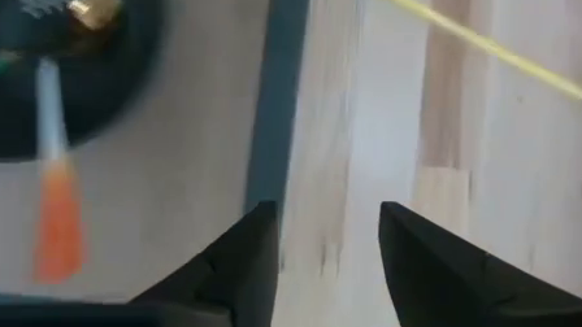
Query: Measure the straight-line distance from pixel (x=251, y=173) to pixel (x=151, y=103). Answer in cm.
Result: 7.6 cm
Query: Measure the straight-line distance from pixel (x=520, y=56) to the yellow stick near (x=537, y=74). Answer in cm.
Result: 1.7 cm
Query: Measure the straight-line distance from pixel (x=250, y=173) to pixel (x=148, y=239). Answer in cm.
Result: 7.5 cm
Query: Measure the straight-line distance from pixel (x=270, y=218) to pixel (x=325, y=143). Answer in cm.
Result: 17.8 cm
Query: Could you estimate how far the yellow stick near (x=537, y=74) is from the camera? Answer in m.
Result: 0.275 m
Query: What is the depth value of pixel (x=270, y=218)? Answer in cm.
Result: 9.4 cm
